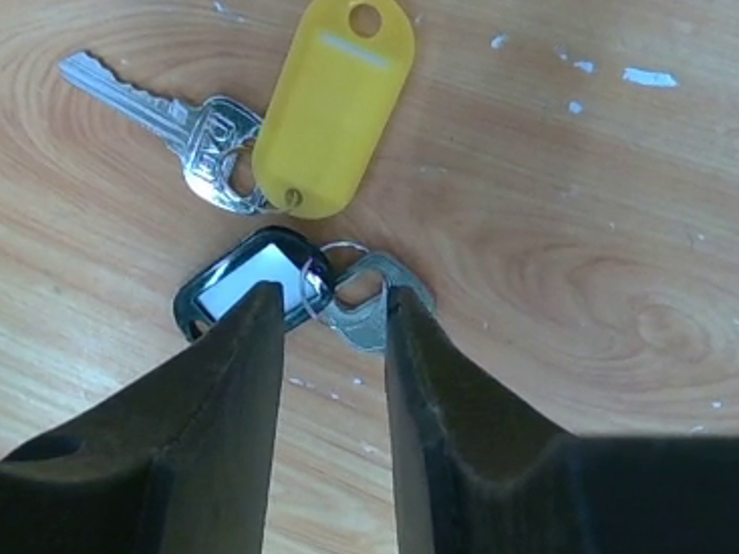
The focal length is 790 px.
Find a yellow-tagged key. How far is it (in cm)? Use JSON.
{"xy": [347, 65], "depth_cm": 14.4}
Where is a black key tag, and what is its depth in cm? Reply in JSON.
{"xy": [280, 256], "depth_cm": 16.4}
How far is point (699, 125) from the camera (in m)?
0.14
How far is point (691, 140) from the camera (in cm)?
13.6
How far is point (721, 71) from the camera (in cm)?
13.0
